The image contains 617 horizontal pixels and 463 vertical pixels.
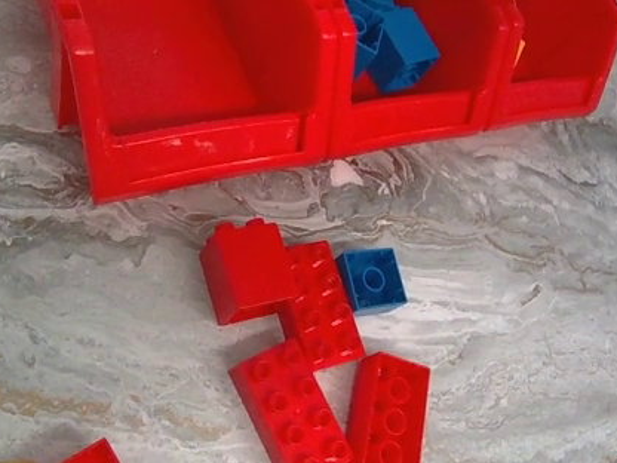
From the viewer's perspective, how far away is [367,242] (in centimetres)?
34.0

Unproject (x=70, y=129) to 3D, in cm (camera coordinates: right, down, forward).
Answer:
(-11.7, -4.9, 29.2)

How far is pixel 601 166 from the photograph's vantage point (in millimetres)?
459

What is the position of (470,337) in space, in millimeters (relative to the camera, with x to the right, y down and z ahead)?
(98, 64, 343)

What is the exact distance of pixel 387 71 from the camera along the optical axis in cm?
37.0

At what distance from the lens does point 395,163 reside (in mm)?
371

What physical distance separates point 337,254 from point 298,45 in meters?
0.112

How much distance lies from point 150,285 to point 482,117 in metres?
0.221

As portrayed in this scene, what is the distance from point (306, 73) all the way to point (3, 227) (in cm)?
15.6

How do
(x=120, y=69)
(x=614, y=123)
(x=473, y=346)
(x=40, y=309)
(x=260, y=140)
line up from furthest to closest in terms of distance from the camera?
(x=614, y=123) → (x=473, y=346) → (x=120, y=69) → (x=260, y=140) → (x=40, y=309)

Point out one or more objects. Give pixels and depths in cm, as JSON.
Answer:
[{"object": "tabletop", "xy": [586, 288], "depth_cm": 40.0}, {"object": "tray", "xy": [202, 140], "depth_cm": 26.9}]

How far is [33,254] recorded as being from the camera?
263 millimetres

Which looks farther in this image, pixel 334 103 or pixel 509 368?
pixel 509 368

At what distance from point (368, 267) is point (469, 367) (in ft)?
0.302

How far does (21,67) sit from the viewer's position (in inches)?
11.61

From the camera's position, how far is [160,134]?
25.9cm

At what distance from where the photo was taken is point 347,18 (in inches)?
11.12

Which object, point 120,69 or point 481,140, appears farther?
point 481,140
